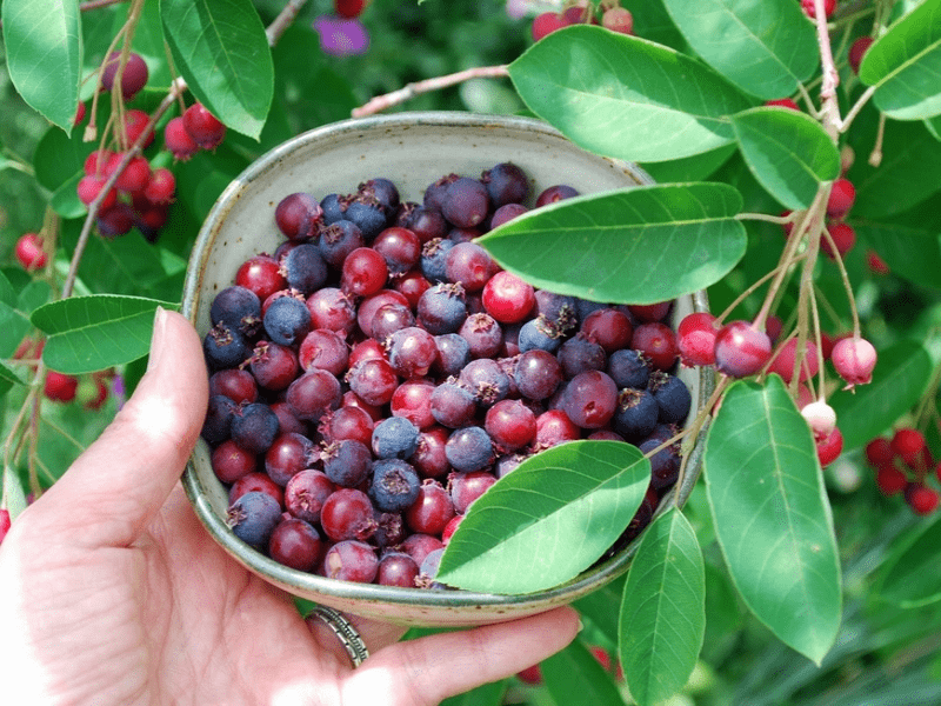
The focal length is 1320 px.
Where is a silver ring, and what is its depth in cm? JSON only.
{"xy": [342, 633], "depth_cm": 34.9}
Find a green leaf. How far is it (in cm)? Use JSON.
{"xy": [774, 514], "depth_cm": 24.0}
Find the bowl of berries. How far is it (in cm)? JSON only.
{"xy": [408, 358], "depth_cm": 31.2}
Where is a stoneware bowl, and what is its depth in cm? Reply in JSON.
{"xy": [408, 170], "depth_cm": 34.3}
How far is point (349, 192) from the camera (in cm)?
34.5
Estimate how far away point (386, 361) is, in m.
0.319
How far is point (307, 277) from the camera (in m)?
0.329
